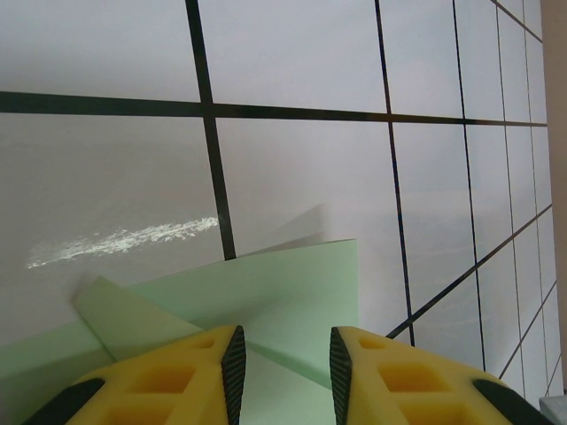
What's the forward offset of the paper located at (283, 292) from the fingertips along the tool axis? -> 2 cm
